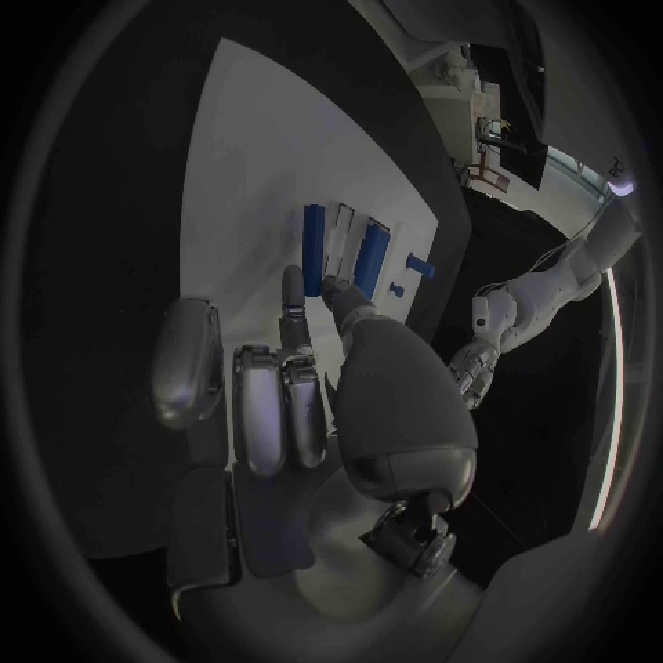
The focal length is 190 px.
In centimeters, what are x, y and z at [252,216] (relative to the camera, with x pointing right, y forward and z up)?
(-5.2, 11.3, 6.3)

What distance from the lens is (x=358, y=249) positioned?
17.5 cm

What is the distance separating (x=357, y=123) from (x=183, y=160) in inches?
5.58

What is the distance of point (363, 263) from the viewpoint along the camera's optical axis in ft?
0.57

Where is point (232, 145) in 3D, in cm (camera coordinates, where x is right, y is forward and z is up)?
(-5.8, 8.4, 9.1)

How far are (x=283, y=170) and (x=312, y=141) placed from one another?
3.1 cm

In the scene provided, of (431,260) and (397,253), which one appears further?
(431,260)

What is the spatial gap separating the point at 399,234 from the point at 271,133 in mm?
195

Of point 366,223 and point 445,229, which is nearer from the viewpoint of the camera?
point 366,223

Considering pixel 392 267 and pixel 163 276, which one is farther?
pixel 392 267

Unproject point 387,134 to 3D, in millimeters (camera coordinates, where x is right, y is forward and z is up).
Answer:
(64, 151, 169)

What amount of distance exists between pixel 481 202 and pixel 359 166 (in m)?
1.85

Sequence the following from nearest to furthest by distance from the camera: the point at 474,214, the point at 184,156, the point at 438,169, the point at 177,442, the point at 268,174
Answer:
1. the point at 184,156
2. the point at 268,174
3. the point at 177,442
4. the point at 438,169
5. the point at 474,214

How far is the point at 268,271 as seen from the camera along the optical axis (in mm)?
140

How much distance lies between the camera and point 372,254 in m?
0.17

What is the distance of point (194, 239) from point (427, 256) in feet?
1.23

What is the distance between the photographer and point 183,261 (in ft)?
0.31

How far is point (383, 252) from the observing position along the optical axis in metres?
0.17

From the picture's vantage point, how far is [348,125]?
123 millimetres

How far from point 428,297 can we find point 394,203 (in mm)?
306

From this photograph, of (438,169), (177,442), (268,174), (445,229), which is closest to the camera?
(268,174)

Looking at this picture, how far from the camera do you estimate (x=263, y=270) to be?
0.14m

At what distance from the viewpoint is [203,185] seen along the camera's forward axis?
3.32 inches
